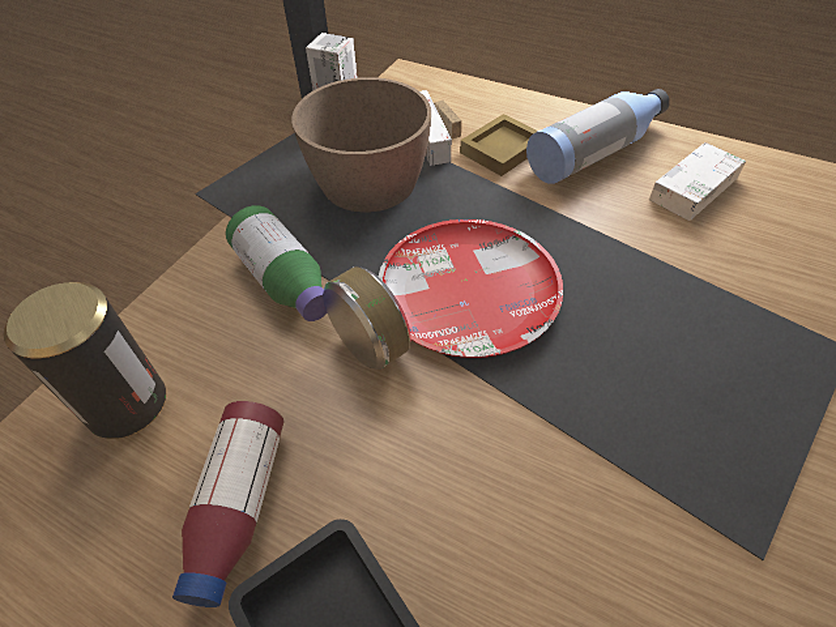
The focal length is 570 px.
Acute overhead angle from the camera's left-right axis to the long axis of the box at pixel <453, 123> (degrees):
66 degrees
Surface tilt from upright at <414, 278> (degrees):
90 degrees
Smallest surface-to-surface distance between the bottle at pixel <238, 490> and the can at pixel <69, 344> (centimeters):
6 cm
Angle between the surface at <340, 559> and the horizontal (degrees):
0 degrees
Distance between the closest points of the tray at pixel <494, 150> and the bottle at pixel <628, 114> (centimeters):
1 cm
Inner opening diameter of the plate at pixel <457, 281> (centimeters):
17 cm
